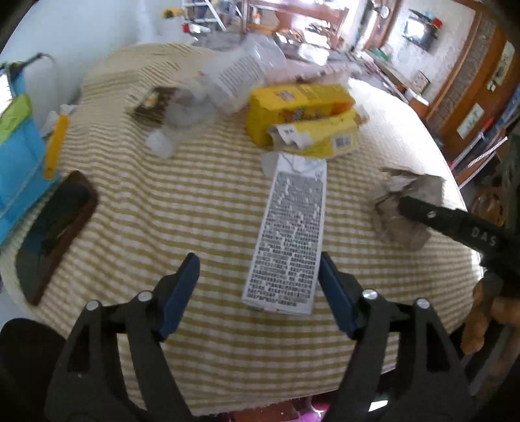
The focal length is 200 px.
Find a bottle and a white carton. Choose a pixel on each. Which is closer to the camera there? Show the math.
Bottle: at (201, 107), depth ≈ 17.0 cm
White carton: at (289, 233), depth ≈ 11.5 cm
Compare the depths: 11.5 < 17.0
Answer: white carton
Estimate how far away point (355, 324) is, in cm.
6.1
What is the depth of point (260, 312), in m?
0.139
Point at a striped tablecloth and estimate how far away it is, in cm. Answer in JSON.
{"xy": [195, 201], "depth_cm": 17.9}
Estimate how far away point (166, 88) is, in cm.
20.9
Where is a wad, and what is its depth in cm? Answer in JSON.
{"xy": [390, 227], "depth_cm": 16.9}
